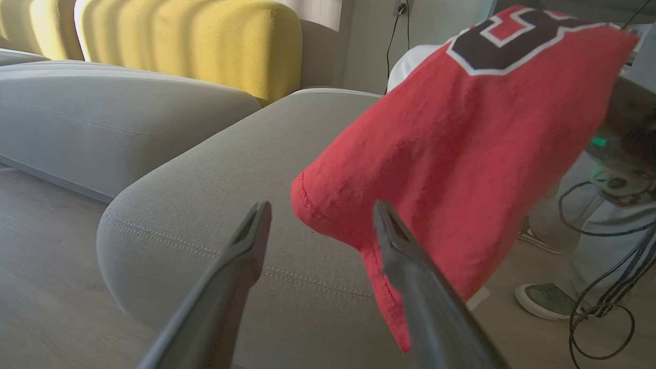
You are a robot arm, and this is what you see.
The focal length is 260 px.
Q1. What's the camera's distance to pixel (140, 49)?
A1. 1148 mm.

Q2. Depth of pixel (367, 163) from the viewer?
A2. 145 mm.

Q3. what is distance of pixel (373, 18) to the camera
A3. 1274 mm.

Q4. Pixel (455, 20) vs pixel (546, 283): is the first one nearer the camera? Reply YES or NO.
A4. NO.

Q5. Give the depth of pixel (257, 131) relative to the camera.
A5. 648 mm.

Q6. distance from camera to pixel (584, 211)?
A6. 732 mm.

